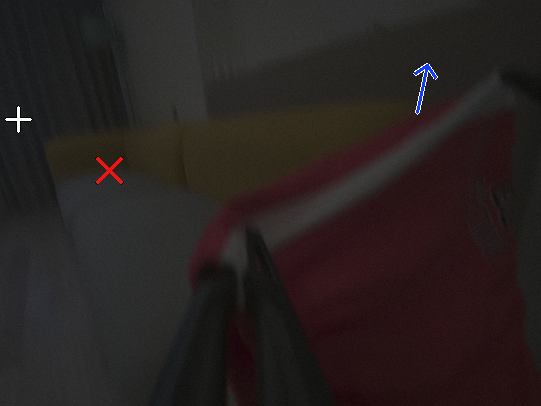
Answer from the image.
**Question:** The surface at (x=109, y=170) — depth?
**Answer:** about 7.5 feet

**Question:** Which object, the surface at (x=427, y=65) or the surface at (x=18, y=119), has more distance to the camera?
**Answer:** the surface at (x=18, y=119)

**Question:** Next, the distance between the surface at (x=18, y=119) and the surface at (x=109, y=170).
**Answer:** about 4.0 feet

